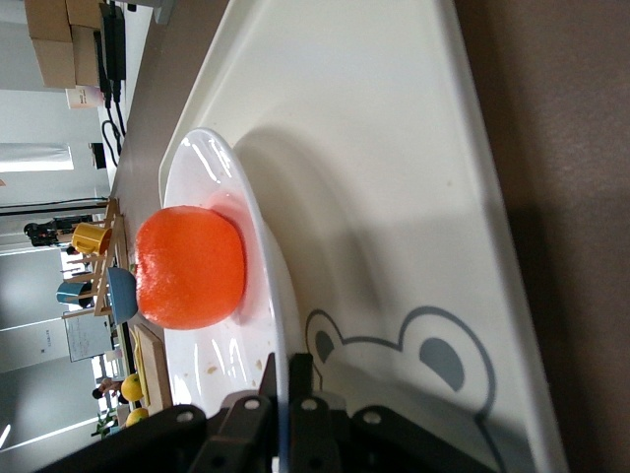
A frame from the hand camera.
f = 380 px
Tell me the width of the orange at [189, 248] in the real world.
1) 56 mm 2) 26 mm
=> 1)
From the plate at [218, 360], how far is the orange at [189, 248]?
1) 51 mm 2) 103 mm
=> 2)
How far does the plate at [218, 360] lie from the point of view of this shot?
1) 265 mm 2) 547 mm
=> 1)
